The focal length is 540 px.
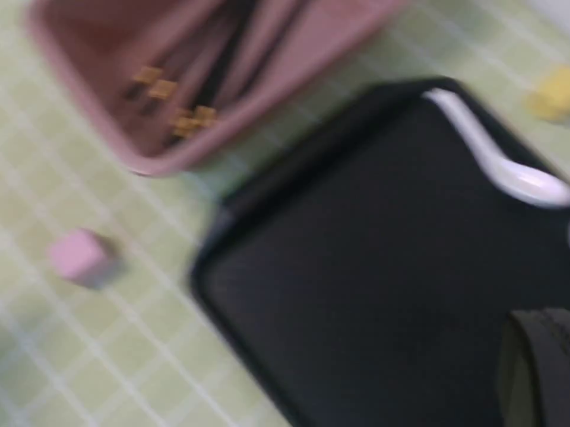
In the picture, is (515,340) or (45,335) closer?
(515,340)

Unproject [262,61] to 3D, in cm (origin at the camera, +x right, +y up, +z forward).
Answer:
(-2.3, 15.8, 56.4)

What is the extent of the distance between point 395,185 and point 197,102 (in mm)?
215

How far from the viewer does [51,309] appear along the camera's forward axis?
0.513 m

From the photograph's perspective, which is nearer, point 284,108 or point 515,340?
point 515,340

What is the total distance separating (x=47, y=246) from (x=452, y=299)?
0.383 metres

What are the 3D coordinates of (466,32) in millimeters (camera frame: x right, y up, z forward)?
(179, 179, 524)

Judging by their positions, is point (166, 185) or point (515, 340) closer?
point (515, 340)

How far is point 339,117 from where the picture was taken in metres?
0.507

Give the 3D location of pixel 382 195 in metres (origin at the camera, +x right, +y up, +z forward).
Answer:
(0.089, 0.017, 0.491)

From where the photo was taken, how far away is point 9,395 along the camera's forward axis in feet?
1.619

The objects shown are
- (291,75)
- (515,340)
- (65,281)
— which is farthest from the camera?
(65,281)

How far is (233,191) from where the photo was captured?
0.504 metres

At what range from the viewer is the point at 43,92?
0.600 m

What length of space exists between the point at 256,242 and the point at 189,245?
66 millimetres

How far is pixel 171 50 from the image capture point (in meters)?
0.581

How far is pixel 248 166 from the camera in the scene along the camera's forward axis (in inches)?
20.67

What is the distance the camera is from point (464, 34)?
0.524 m

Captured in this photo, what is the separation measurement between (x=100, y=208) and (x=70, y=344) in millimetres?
132

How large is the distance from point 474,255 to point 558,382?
1.285 ft

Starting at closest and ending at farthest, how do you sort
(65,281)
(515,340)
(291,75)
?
(515,340), (291,75), (65,281)

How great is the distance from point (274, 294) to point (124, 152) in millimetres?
174

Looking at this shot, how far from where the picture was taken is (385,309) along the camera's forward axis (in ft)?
1.500
